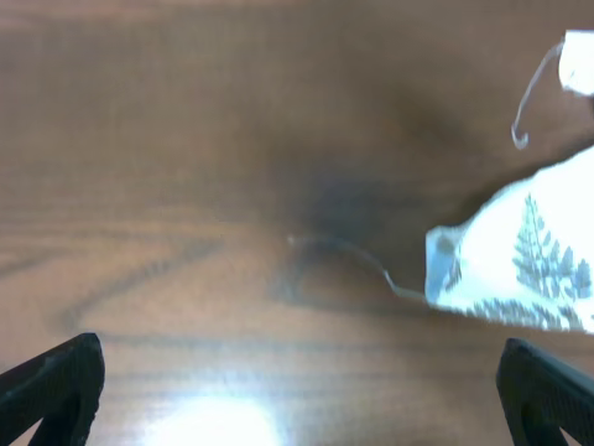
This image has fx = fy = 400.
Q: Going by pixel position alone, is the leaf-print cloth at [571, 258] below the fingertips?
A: No
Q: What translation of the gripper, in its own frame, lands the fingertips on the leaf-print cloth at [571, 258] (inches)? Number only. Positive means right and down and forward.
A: (6.2, 1.8, 5.2)
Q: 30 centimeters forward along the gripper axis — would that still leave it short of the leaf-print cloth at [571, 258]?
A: No
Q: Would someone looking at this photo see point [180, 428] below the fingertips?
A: Yes
